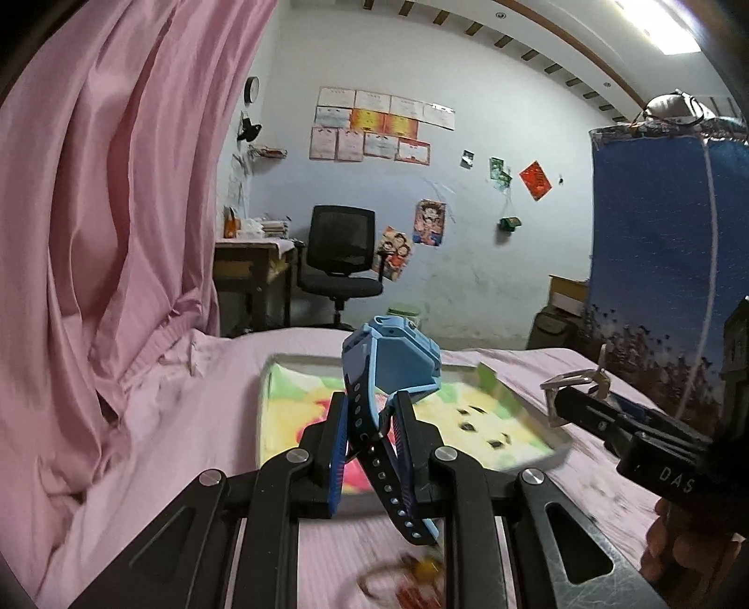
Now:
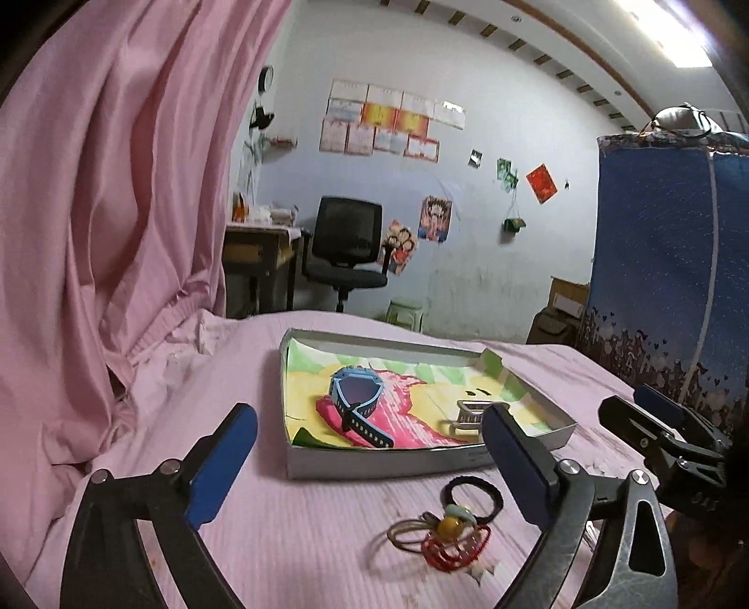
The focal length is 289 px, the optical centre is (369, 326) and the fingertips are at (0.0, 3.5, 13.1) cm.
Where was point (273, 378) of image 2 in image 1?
[252, 408]
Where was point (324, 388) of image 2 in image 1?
[307, 415]
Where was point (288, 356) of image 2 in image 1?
[270, 382]
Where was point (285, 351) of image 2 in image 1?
[267, 378]
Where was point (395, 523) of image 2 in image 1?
[370, 566]
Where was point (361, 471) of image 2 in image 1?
[336, 508]
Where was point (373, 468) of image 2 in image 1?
[348, 505]
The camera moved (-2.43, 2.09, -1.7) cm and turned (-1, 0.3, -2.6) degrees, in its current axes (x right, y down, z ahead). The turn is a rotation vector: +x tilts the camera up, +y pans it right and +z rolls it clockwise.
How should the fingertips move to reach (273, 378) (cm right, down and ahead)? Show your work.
Same point in image 1: (252, 408)
Lens distortion: too large to triangulate
Depth by eye ≈ 32.5 cm
Right of the camera ≈ -11.4 cm
Down from the camera ≈ 6.1 cm
From the fingertips = (right, down, depth) - fingertips = (-11.4, 6.1, 32.5) - (0.0, 3.5, 13.1) = (-11.4, 2.6, 19.4) cm
Between the fingers? no
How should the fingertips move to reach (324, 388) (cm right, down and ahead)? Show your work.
Same point in image 1: (307, 415)
Lens distortion: too large to triangulate
Depth by eye ≈ 32.7 cm
Right of the camera = (x - centre x) · depth / focal length = (324 - 369) · 32.7 / 289 = -5.1 cm
Down from the camera = (y - centre y) · depth / focal length = (388 - 326) · 32.7 / 289 = 7.0 cm
From the fingertips = (right, down, depth) - fingertips = (-5.1, 7.0, 32.7) - (0.0, 3.5, 13.1) = (-5.1, 3.5, 19.6) cm
Between the fingers? no
